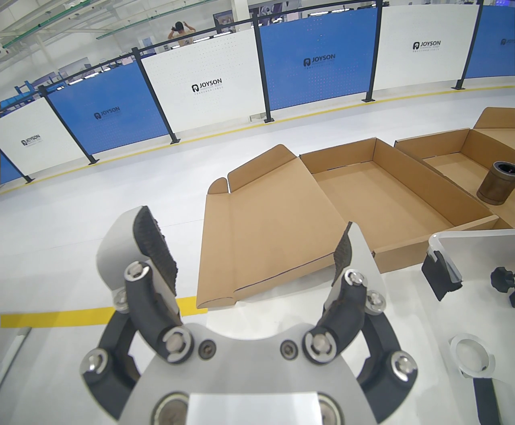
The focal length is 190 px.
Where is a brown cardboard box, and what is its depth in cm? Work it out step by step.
Position in the image: (279, 225)
Edge pixels: (202, 236), (451, 182)
Size in the image = √((451 − 202)² + (236 − 182)²) = 255 px
Actual size ≈ 48.7 cm
Depth = focal length × actual size / size in the image = 190 × 48.7 / 255 = 36.3 cm
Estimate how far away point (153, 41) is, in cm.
266.1
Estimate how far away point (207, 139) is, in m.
2.53
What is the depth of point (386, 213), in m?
0.38
